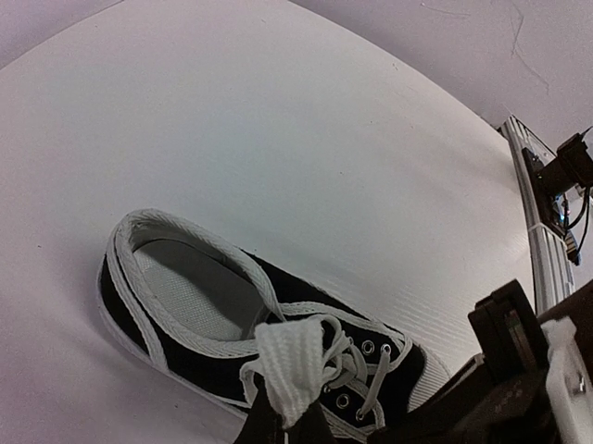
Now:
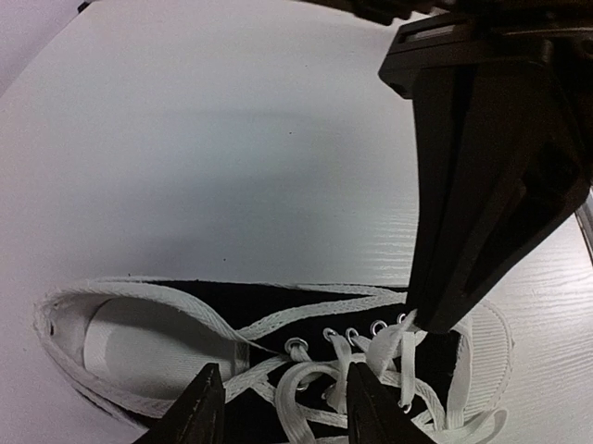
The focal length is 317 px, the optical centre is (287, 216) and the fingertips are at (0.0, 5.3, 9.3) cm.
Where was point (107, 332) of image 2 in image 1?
[147, 265]
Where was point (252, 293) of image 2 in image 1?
[295, 282]
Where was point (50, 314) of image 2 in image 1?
[133, 228]
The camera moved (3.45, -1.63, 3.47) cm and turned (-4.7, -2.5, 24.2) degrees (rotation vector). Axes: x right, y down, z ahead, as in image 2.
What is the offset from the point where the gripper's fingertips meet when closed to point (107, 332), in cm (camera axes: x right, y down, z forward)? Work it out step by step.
Match in image 1: (147, 265)
Lens distortion: too large to triangulate
Depth by eye ≈ 13.4 cm
Right of the camera ≈ -9.0 cm
Down from the camera ≈ 5.8 cm
From the fingertips = (right, down, depth) − fingertips = (-9.0, 5.8, 13.4) − (0.0, 5.3, 9.3) = (-9.0, 0.5, 4.1) cm
Between the fingers? no
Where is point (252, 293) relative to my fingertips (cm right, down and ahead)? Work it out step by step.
Match in image 1: (295, 282)
Lens distortion: small
With the camera's turn undone = (295, 282) rotated by (4.7, 2.5, -24.2) degrees = (329, 244)
Shift in x = 329 − 252 = 77 px
Pixels from centre = 329 − 287 = 42 px
Depth = (focal length × move right − pixels from centre × move ahead) ÷ shift = (317 × 3.45 − 42 × 3.47) ÷ 77 = (1093.65 − 145.74) ÷ 77 = 947.91 ÷ 77 = 12.3 cm
Right of the camera = (x − centre x) × depth ÷ focal length = (252 − 287) × 12.3 ÷ 317 = -1.4 cm
Down from the camera = (y − centre y) × depth ÷ focal length = (293 − 216) × 12.3 ÷ 317 = 3.0 cm
From the fingertips = (right, down, depth) − fingertips = (-1.4, 3.0, 12.3) − (0.0, 5.3, 9.3) = (-1.4, -2.3, 3.0) cm
Between the fingers? no
